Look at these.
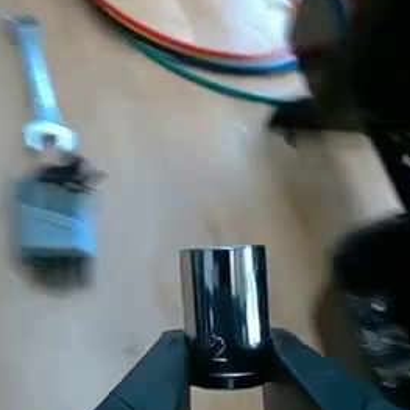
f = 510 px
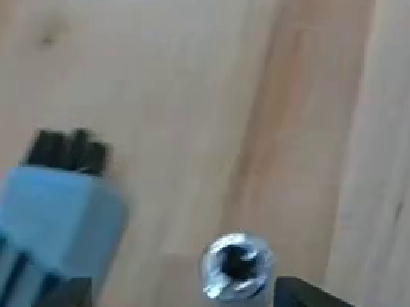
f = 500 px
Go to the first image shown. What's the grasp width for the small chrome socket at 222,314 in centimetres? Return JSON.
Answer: {"value_cm": 1.6}
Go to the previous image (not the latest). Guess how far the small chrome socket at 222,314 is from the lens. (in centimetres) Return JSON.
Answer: {"value_cm": 9.7}
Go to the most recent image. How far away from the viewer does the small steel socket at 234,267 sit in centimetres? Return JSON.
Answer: {"value_cm": 11.9}
